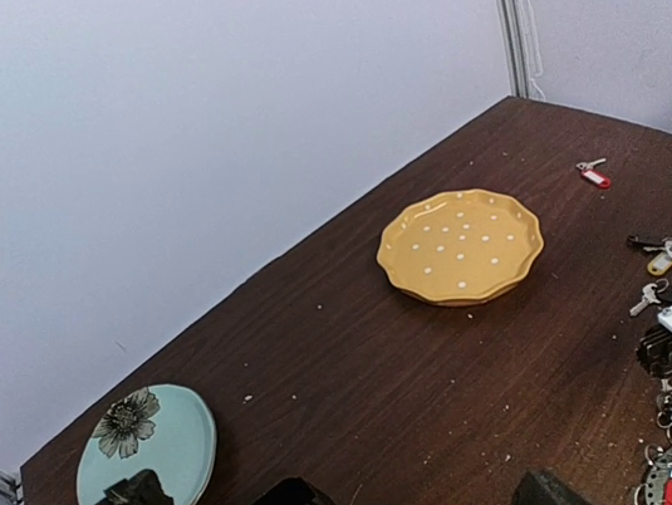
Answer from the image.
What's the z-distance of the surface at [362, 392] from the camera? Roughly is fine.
Its depth is about 16in.

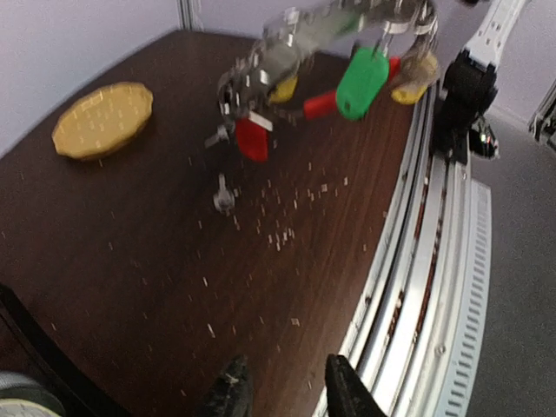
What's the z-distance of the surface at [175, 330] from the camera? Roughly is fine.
Its depth is about 10in.

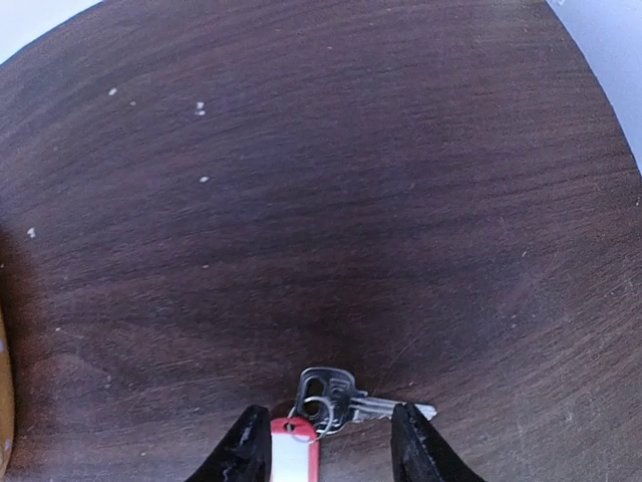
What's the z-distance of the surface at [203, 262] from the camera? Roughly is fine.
Its depth is about 5in.

